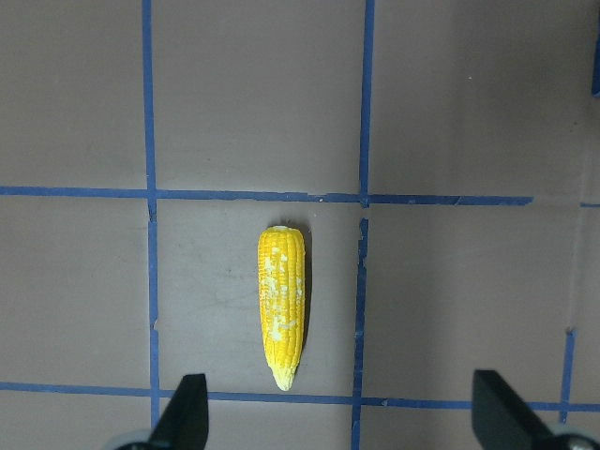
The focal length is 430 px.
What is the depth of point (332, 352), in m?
0.567
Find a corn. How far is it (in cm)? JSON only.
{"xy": [279, 243], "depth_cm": 50.1}
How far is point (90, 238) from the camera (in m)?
0.558
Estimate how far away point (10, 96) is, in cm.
53.9
